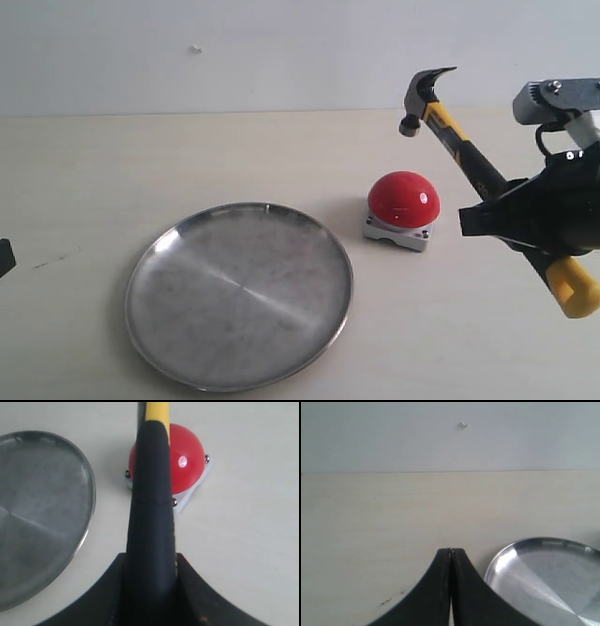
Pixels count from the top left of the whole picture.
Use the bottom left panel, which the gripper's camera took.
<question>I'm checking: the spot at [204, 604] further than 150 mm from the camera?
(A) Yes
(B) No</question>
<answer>B</answer>
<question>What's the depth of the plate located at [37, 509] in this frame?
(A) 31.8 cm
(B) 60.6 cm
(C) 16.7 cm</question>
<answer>A</answer>
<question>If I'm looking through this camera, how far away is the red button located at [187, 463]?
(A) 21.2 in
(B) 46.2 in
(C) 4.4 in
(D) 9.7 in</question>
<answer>D</answer>
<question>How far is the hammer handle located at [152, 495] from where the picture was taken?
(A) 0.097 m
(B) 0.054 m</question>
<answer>A</answer>
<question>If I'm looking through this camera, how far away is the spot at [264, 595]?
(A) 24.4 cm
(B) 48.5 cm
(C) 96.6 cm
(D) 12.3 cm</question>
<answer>A</answer>
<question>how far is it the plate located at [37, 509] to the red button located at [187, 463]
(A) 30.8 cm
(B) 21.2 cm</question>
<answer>B</answer>
